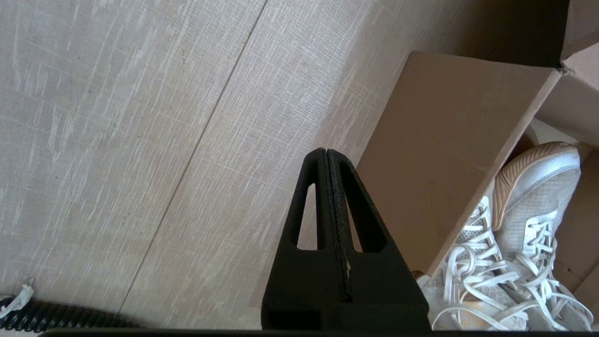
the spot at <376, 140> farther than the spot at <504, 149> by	11.4 cm
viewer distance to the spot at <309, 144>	26.7 cm
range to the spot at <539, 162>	27.6 cm
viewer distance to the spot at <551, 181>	28.1 cm
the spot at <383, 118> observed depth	27.6 cm
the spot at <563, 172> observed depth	27.8 cm
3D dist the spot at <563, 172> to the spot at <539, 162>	2.5 cm
